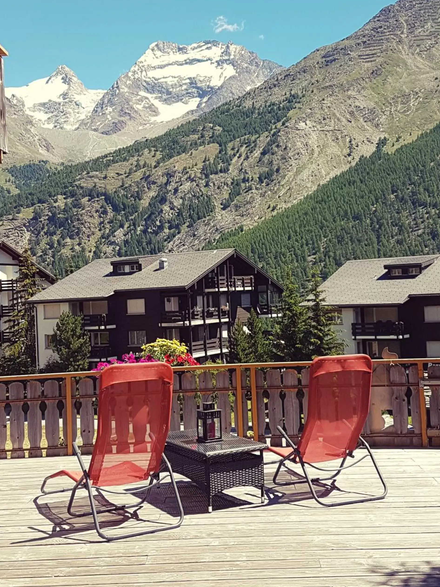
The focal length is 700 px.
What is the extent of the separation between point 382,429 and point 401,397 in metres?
0.48

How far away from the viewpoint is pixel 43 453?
8372 mm

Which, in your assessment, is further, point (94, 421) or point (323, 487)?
point (94, 421)

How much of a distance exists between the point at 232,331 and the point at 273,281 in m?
8.30

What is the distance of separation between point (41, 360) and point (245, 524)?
156ft

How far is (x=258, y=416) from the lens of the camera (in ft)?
27.6

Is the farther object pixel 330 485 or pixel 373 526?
pixel 330 485

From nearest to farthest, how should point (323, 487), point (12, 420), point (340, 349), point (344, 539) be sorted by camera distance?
point (344, 539)
point (323, 487)
point (12, 420)
point (340, 349)

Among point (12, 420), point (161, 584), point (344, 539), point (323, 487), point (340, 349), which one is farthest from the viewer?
point (340, 349)

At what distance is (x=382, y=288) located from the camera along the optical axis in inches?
2039

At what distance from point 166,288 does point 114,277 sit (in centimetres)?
626

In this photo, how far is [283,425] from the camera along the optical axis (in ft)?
27.1

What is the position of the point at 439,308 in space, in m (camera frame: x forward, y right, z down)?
(47.86, 14.90, 1.01)

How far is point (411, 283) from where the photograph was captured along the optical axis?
50.5 meters

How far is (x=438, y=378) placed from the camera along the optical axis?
8171 mm

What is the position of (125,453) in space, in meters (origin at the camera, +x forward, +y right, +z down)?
(5.44, -0.73, 1.23)

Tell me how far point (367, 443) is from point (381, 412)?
61 centimetres

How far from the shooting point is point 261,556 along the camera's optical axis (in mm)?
4561

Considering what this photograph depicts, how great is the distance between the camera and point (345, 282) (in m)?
55.3

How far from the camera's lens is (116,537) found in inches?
201

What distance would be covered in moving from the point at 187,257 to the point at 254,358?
9.41 meters

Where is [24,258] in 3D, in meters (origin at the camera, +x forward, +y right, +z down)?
(53.32, -14.78, -2.67)
